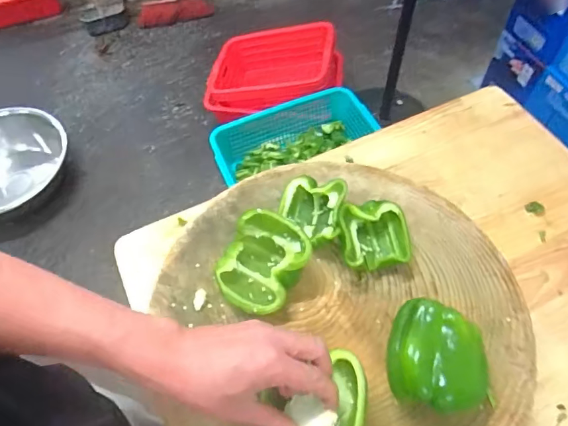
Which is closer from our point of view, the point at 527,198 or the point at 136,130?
the point at 527,198

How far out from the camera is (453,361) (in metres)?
0.416

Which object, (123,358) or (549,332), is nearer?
(123,358)

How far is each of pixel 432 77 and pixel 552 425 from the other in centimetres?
162.6

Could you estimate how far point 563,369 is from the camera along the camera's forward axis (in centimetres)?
61.3

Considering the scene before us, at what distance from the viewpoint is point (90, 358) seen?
1.179 feet

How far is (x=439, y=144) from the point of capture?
82.7 cm

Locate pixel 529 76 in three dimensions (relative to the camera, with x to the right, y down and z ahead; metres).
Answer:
(0.861, -0.479, 1.602)

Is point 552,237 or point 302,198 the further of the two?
point 552,237

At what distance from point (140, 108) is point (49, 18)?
2.812 ft

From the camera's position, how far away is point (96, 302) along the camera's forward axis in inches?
14.88

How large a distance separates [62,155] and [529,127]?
168.5 cm

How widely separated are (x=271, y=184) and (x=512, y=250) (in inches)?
15.67

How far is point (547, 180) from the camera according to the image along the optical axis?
0.775m

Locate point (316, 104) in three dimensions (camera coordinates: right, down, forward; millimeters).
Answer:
(83, -281, 1182)

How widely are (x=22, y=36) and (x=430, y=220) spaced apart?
2.472 metres

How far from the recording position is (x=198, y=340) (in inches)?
15.40

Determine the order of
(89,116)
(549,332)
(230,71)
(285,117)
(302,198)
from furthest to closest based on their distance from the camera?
(89,116) > (230,71) > (285,117) > (549,332) > (302,198)

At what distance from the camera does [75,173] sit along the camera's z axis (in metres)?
1.849

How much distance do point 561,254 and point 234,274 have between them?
1.680 feet

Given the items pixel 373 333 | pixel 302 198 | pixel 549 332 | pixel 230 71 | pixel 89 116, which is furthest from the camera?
pixel 89 116

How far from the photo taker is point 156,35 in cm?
222.5

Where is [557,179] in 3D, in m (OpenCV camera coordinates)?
(0.463, -0.057, 0.773)
